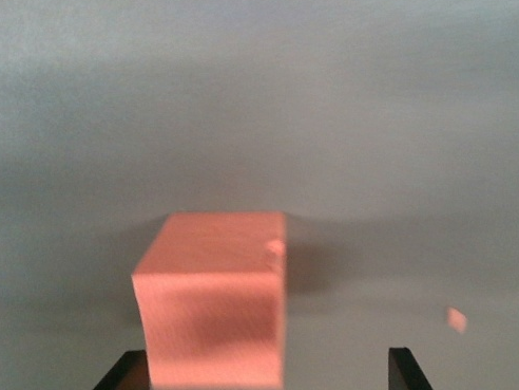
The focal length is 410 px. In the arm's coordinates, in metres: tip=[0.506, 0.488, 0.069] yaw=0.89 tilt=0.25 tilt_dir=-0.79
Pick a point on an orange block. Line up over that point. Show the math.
Orange block: pixel (214, 304)
Where the gripper would land: (269, 348)
Error right in the picture ≈ -0.021 m
Error up in the picture ≈ 0.020 m
Picture right, in the arm's axes = (cos(yaw), sin(yaw)) = (cos(0.89), sin(0.89)) = (0.629, 0.777)
Picture up, in the arm's axes = (-sin(yaw), cos(yaw)) = (-0.777, 0.629)
Move = error right × picture right + error up × picture up = -0.021 × (0.629, 0.777) + 0.020 × (-0.777, 0.629) = (-0.029, -0.004) m
Target = tip + move = (0.506, 0.488) + (-0.029, -0.004) = (0.477, 0.484) m
Distance to move = √((-0.029)² + (-0.004)²) = 0.029 m
Already lined up (within 0.02 m)? 0.029 ≥ 0.02, so no
